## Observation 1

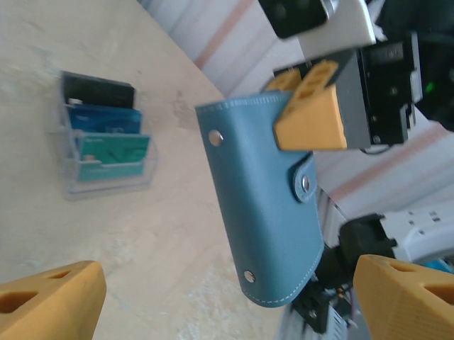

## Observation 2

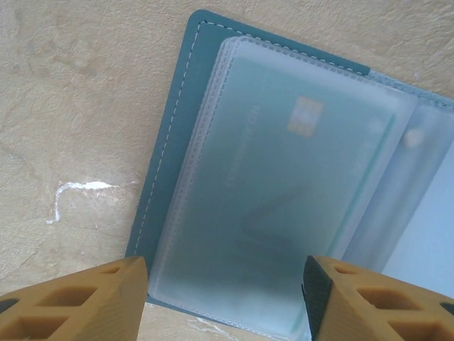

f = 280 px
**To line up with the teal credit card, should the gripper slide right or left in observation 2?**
right

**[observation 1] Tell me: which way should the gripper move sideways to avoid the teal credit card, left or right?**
right

